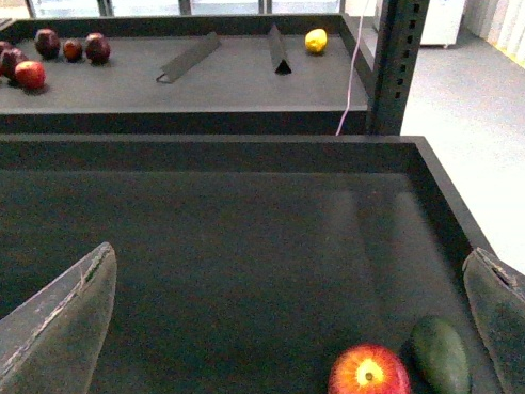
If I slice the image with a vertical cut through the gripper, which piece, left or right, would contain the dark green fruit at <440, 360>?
Right.
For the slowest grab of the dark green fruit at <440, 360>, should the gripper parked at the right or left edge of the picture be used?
Left.
